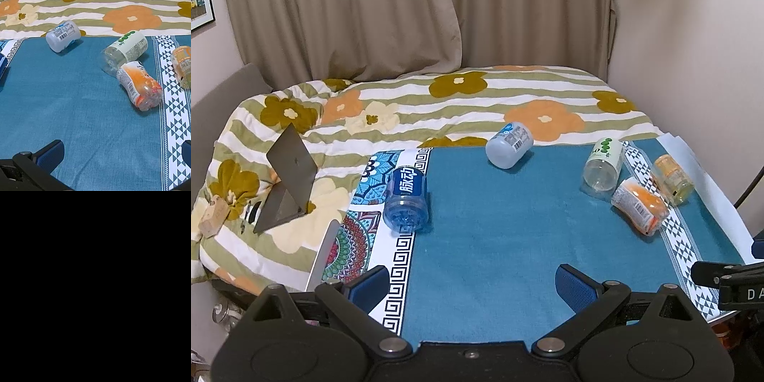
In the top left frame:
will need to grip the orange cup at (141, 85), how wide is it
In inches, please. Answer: Something like 2.1 in.
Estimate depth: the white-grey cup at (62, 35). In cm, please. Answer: Close to 41.3 cm.
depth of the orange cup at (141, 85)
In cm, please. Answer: I'd estimate 31.4 cm.
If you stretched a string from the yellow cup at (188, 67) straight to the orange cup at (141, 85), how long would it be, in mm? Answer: Straight line: 110 mm.
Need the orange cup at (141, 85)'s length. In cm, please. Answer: Approximately 9.9 cm.
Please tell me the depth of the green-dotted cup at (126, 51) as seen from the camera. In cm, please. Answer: About 36.5 cm from the camera.
